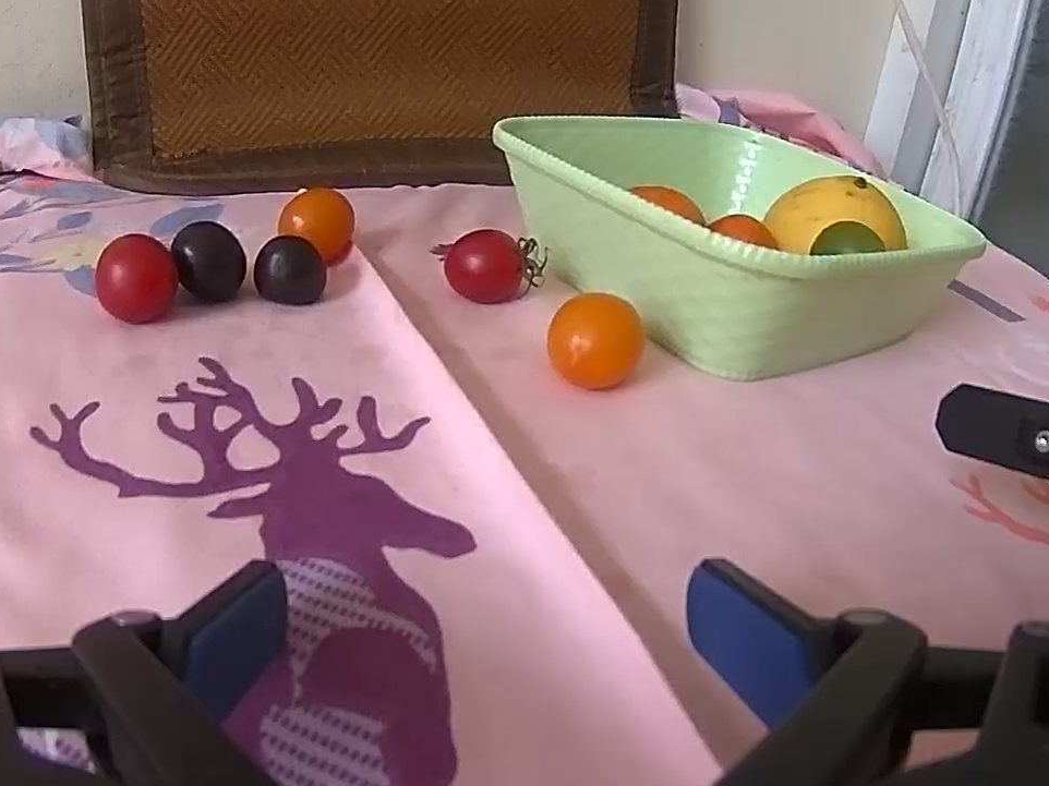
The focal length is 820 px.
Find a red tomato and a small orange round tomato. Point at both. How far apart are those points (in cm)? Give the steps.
Red tomato: pixel (135, 271), depth ≈ 24.7 cm
Small orange round tomato: pixel (595, 340), depth ≈ 24.5 cm
Gap across the image ≈ 15.0 cm
Depth gap = 24.7 - 24.5 = 0.2 cm
Straight-line distance = √(gap across the image² + depth gap²) = √(15.0² + 0.2²) = 15.0 cm
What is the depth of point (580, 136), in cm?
36.5
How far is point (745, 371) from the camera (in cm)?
26.8
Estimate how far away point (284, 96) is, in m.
0.462
